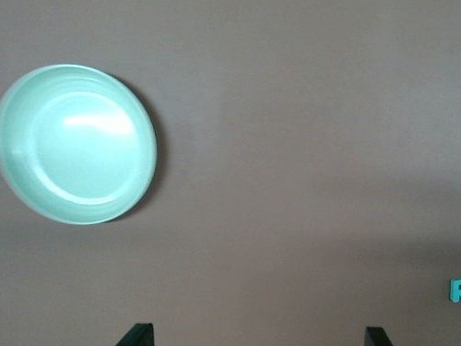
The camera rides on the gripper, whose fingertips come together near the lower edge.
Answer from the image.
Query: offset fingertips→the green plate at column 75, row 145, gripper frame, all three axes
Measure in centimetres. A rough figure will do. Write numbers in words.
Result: twenty-six centimetres left, twelve centimetres up, thirty-two centimetres forward
